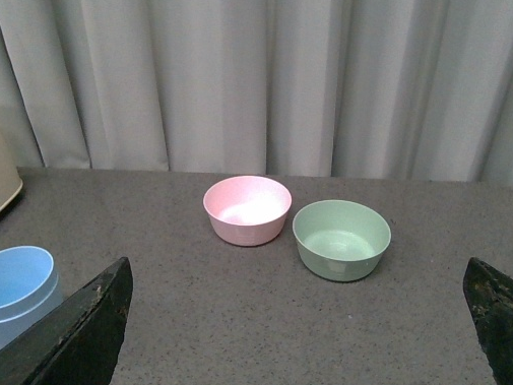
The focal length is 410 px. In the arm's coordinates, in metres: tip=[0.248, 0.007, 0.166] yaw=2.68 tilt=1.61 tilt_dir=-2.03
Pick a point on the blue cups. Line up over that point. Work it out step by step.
Blue cups: at (8, 293)
Spot straight below the gripper: below the image
Error right in the image ≈ -0.254 m
Error up in the image ≈ 0.209 m
Image right, in the arm's axes = (cos(yaw), sin(yaw)) = (cos(2.68), sin(2.68)) = (-0.895, 0.445)
Image up, in the arm's axes = (-sin(yaw), cos(yaw)) = (-0.445, -0.895)
Move = error right × image right + error up × image up = -0.254 × (-0.895, 0.445) + 0.209 × (-0.445, -0.895) = (0.134, -0.300) m
Goal = tip + move = (0.248, 0.007) + (0.134, -0.300) = (0.382, -0.293) m
Distance to move = √(0.134² + (-0.300)²) = 0.329 m
Lined up before moving (within 0.02 m)? 0.329 ≥ 0.02, so no
